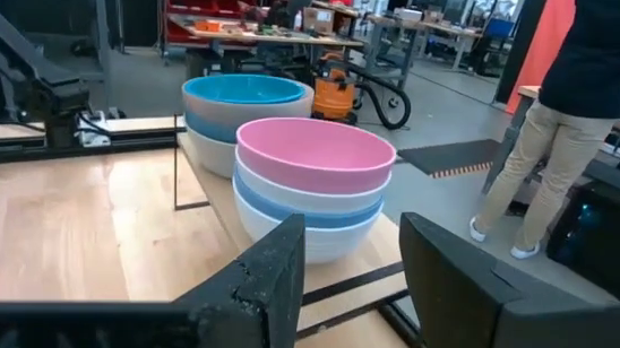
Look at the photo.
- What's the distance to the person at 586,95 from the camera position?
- I'd say 1.62m.
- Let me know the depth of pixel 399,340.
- Estimated at 0.48m.
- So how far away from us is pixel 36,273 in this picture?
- Pixel 36,273 sits about 0.48m away.
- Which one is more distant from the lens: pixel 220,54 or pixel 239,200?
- I'd go with pixel 220,54.
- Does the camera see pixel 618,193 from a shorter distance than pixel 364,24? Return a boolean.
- True
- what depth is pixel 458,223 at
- I'd estimate 2.33m.
